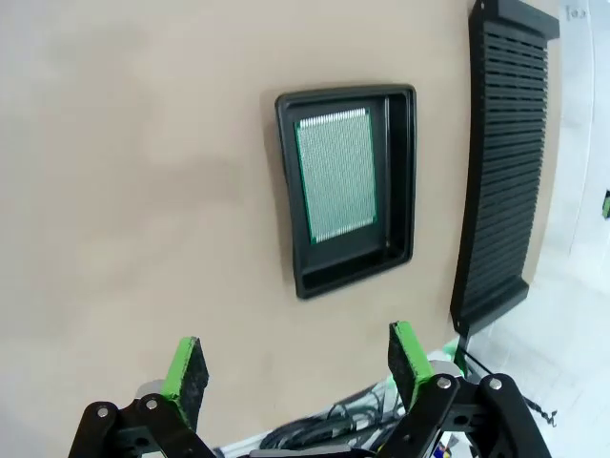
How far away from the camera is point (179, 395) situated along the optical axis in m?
0.102

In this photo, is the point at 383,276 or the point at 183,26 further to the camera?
the point at 383,276

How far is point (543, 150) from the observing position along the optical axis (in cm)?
47.7

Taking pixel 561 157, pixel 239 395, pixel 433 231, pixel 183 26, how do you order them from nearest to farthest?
pixel 183 26, pixel 239 395, pixel 433 231, pixel 561 157

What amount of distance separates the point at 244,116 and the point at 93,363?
0.276 m

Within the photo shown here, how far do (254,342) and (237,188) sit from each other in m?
0.169

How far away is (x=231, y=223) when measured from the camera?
0.975 feet

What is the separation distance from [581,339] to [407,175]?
5.464 feet

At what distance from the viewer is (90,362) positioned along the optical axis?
28.0 cm

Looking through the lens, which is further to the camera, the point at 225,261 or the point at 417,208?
the point at 417,208

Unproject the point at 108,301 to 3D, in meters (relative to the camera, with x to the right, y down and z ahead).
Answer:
(-0.175, 0.060, 0.270)

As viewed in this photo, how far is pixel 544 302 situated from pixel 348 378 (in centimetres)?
156.2

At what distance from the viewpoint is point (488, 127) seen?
36.6 centimetres

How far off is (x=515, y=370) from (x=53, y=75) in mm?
2281

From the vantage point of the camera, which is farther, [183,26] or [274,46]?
[274,46]

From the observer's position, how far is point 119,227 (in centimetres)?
25.4

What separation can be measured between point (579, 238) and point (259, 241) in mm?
1595

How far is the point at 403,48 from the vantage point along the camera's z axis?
0.303m

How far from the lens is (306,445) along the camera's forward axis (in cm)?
67.5

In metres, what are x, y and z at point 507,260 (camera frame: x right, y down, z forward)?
(0.331, 0.043, 0.494)

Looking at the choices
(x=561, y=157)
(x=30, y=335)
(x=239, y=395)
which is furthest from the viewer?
(x=561, y=157)

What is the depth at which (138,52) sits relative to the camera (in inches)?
8.34

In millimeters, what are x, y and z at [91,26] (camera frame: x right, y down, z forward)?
(-158, -153, 187)
